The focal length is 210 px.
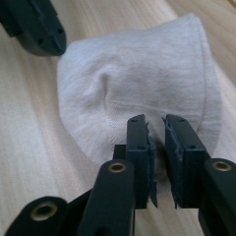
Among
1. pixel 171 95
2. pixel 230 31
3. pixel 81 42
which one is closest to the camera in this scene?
pixel 171 95

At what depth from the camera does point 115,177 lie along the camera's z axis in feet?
0.200

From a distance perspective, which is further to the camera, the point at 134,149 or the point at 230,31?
the point at 230,31

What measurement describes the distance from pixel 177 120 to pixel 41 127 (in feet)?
0.283

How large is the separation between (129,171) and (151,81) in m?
0.050

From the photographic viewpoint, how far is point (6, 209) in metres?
0.119

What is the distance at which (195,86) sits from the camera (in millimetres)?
96

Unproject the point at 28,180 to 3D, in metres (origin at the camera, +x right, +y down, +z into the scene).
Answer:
(-0.049, 0.035, 0.123)

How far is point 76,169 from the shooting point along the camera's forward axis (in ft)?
0.402

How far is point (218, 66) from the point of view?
0.138 m

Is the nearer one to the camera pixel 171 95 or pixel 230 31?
pixel 171 95

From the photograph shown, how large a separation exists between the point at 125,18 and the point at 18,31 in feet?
0.261

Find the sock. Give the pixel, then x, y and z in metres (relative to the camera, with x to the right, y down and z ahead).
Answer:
[141,78], at (0.011, -0.019, 0.100)

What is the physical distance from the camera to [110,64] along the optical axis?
0.348ft

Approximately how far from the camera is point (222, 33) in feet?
0.486

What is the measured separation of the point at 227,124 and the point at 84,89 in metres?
0.085

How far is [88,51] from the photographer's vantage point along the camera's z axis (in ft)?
0.372

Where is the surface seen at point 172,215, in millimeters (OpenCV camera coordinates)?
(28, 50, 108)
